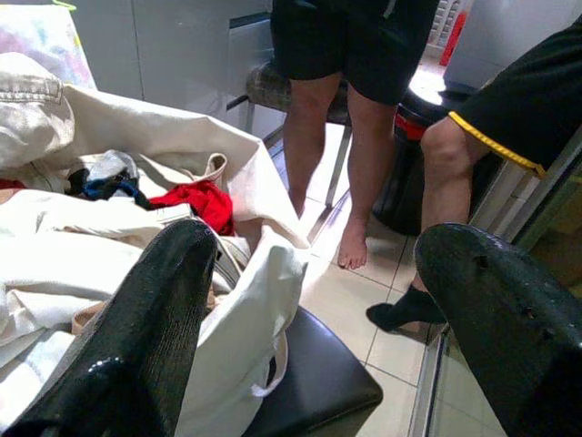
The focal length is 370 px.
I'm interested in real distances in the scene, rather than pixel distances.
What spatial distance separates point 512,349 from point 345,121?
106.2 cm

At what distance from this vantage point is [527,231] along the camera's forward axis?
711mm

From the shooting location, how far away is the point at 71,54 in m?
0.544

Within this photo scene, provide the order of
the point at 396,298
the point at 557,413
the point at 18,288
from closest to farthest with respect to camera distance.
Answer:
the point at 557,413 < the point at 18,288 < the point at 396,298

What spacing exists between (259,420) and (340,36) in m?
0.752

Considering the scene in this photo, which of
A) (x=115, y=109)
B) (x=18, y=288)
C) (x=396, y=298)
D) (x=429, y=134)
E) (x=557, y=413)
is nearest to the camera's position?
(x=557, y=413)

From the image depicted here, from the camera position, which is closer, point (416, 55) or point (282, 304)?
point (282, 304)

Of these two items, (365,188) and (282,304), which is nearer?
(282,304)

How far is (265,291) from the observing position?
0.925 feet

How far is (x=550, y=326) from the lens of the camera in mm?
60

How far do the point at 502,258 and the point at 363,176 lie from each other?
0.988m

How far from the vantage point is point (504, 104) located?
0.647 meters

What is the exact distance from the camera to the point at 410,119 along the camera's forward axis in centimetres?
102.4

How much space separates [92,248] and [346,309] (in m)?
0.810

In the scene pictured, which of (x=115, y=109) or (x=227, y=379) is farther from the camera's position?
(x=115, y=109)

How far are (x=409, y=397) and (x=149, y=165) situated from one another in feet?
2.573

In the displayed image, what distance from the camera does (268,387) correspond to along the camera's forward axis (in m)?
0.391

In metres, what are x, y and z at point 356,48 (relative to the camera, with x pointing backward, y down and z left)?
(-0.810, -0.369, -0.147)

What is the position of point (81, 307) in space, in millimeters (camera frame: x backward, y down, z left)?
(-245, 61, 139)

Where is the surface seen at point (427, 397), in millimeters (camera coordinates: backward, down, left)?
(-828, 408, -310)

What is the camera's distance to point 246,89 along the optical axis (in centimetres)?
119.4

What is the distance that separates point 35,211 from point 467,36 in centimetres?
123.0

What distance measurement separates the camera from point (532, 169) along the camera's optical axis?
0.684 m
